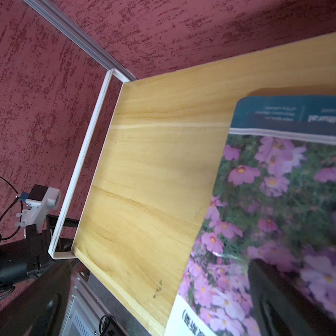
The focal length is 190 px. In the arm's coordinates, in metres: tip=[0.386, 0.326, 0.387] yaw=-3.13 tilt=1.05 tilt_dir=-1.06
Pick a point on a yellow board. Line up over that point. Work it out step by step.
Yellow board: at (152, 174)
Where the gripper would land: (187, 268)
Error right in the image ≈ -0.035 m
Error up in the image ≈ 0.067 m
Image right, in the arm's axes = (cos(yaw), sin(yaw)) = (cos(-3.13), sin(-3.13)) = (-1.000, -0.012)
Image up, in the arm's axes = (-sin(yaw), cos(yaw)) = (0.012, -1.000)
Move = error right * image right + error up * image up = -0.035 * (-1.000, -0.012) + 0.067 * (0.012, -1.000) = (0.036, -0.067) m
Goal = tip + move = (0.386, 0.326) + (0.036, -0.067) = (0.422, 0.259) m
Distance to move = sqrt(0.036^2 + (-0.067)^2) = 0.076 m
Lined up to begin with (within 0.02 m)? 0.076 >= 0.02, so no
